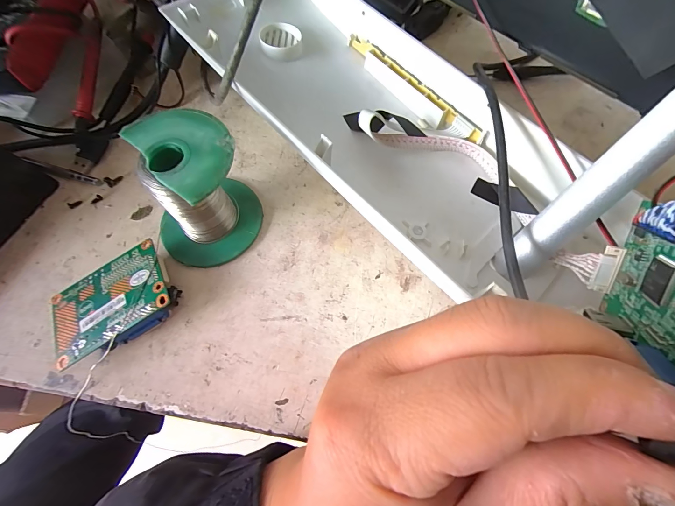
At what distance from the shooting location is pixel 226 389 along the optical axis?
7.02 inches

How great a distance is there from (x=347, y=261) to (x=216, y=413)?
0.115m

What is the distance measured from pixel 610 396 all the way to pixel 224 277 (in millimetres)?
191

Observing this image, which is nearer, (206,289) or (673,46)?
(673,46)

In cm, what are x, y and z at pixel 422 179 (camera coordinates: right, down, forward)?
(5.5, -4.7, 20.6)

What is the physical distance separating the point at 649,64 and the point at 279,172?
0.203 metres

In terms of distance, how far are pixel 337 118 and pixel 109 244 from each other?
0.576 feet

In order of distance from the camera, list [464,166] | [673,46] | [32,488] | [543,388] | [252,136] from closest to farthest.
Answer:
[543,388] → [673,46] → [464,166] → [252,136] → [32,488]

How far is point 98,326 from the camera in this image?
179mm

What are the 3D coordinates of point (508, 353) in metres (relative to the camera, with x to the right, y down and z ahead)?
(0.043, 0.025, 0.079)

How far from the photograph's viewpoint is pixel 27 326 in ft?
0.625

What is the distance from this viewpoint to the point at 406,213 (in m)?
0.190

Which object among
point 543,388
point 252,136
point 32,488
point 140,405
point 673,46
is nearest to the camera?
point 543,388

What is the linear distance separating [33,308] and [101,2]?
0.309 m

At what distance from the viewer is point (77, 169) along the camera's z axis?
0.234 meters

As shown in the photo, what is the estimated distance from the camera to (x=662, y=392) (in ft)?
0.222

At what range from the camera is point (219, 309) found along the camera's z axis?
0.197 metres

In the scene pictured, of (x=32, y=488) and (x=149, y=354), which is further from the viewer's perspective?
(x=32, y=488)

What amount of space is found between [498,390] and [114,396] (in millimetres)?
198

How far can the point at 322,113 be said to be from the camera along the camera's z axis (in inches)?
8.07

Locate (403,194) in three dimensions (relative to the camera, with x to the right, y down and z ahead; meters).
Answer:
(0.041, -0.036, 0.197)

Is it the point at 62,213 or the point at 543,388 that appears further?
the point at 62,213

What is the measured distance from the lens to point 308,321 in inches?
7.63
